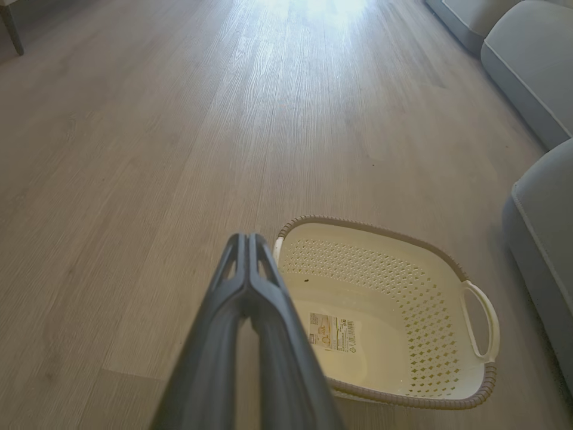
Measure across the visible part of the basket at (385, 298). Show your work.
True size ≈ 23.9 cm
Opposite edges: (373, 401), (394, 232)
Size in the image = sqrt((394 - 373)^2 + (401 - 232)^2) = 170 px
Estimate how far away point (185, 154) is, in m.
0.718
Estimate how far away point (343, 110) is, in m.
0.970
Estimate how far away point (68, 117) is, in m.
0.740
